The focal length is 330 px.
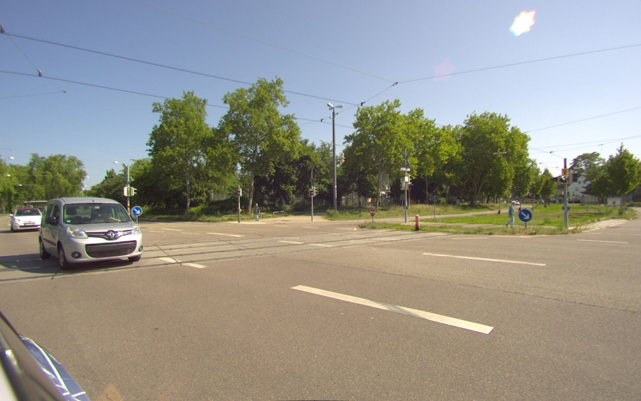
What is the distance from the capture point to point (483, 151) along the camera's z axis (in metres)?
54.8

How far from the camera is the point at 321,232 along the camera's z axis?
17803 millimetres

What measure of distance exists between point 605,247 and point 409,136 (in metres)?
31.4

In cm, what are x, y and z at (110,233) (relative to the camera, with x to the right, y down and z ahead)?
(-543, 89, 883)

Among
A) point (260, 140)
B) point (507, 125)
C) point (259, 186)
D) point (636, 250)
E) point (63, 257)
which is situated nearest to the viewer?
point (63, 257)

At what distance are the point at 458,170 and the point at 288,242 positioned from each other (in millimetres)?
48180

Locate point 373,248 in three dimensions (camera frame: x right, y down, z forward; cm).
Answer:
(189, 155, 1092)

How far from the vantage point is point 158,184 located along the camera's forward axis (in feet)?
145

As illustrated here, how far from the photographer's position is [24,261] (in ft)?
30.2

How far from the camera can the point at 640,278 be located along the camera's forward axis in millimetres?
6113

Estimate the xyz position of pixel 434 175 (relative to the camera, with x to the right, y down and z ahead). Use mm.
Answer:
(19542, -3733, 54603)

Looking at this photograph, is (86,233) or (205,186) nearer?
(86,233)

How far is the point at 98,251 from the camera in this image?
29.3 feet

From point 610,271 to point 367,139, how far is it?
111 feet

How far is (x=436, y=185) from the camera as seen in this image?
66785 millimetres

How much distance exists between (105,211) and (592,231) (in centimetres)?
2087

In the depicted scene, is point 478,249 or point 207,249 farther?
point 207,249

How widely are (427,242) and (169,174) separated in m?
44.2

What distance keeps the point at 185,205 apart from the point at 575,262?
44657 millimetres

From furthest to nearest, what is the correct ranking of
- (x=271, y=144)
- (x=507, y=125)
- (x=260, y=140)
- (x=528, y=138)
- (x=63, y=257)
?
1. (x=528, y=138)
2. (x=507, y=125)
3. (x=260, y=140)
4. (x=271, y=144)
5. (x=63, y=257)

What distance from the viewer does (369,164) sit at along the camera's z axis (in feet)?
149

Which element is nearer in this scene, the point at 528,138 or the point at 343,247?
the point at 343,247

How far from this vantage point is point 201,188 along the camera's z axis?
45968 mm
